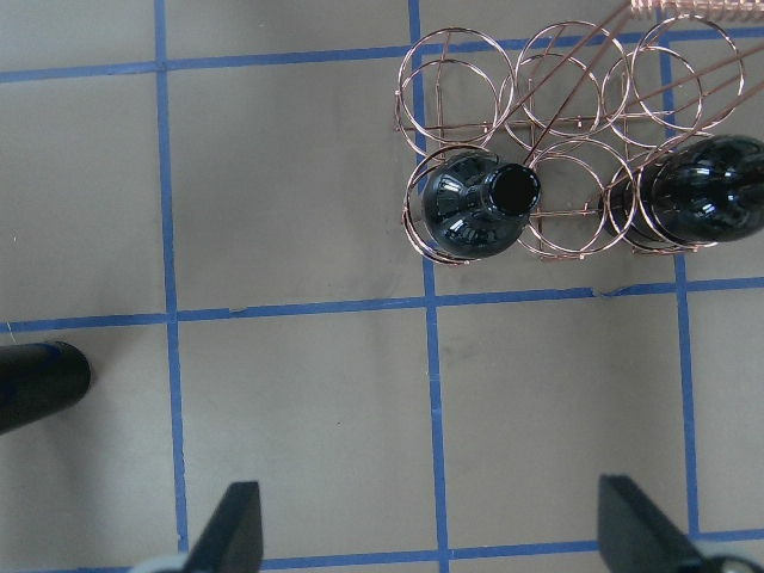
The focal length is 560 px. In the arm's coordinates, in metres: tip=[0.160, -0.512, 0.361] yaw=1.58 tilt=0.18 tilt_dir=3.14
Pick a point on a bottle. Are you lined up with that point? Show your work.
Bottle: at (479, 226)
Spot straight below the gripper: (398, 373)
Error right in the picture ~ 0.048 m
Error up in the picture ~ 0.106 m
Picture right, in the arm's axes = (cos(yaw), sin(yaw)) = (cos(1.58), sin(1.58)) = (-0.009, 1.000)
Picture up, in the arm's axes = (-sin(yaw), cos(yaw)) = (-1.000, -0.009)
Move = error right * picture right + error up * picture up = 0.048 * (-0.009, 1.000) + 0.106 * (-1.000, -0.009) = (-0.106, 0.047) m
Goal = tip + move = (0.160, -0.512) + (-0.106, 0.047) = (0.054, -0.465) m
Length of the move = sqrt((-0.106)**2 + 0.047**2) = 0.116 m
Lined up (within 0.02 m)? 0.116 >= 0.02, so no
